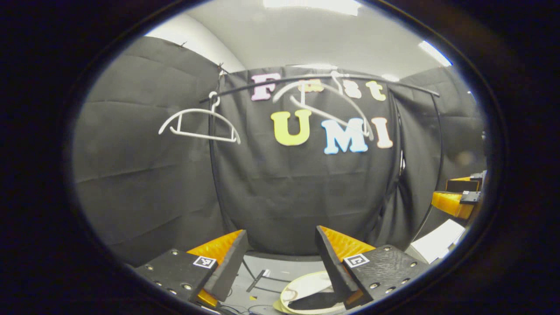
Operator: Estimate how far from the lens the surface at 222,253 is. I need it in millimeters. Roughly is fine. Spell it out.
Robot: eighty-two millimetres
